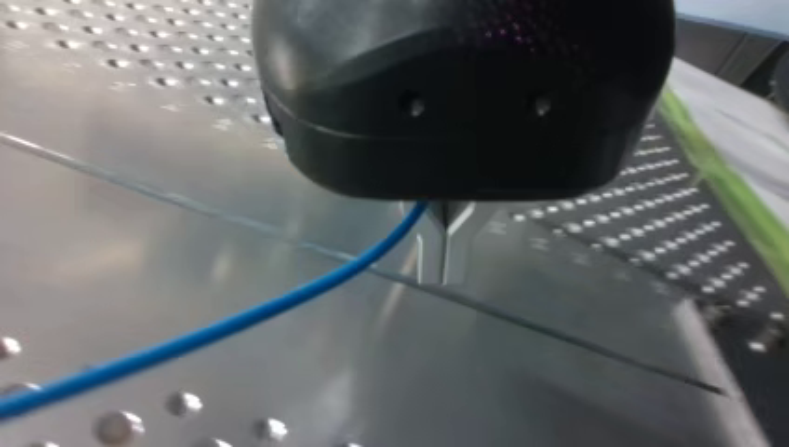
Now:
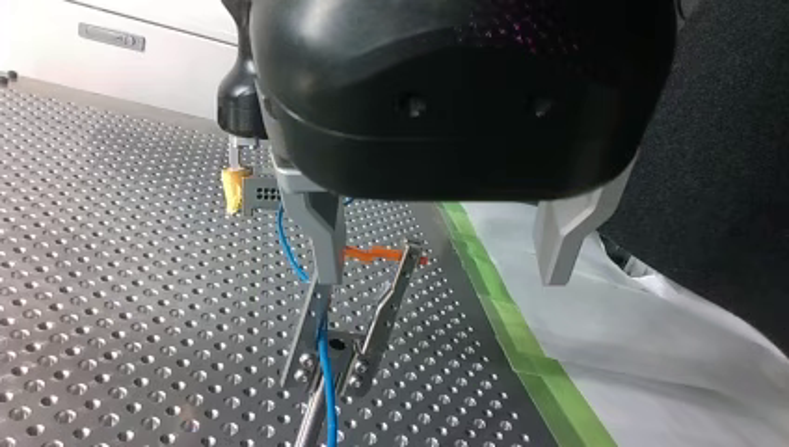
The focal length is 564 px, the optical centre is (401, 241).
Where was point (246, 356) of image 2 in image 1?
hidden
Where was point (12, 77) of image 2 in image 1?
out of view
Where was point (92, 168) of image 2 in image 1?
out of view
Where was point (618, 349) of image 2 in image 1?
out of view
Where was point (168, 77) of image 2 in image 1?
out of view
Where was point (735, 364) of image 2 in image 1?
out of view
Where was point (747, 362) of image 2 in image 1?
out of view
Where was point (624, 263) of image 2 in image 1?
out of view
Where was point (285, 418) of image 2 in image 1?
hidden
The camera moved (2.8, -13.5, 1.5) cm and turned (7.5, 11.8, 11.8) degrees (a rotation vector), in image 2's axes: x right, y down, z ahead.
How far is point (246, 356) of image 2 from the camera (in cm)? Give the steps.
Same point in image 1: hidden, so can't triangulate
Depth ≈ 36.5 cm
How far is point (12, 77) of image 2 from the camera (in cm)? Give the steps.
Same point in image 1: out of view, so can't triangulate
Depth ≈ 68.0 cm
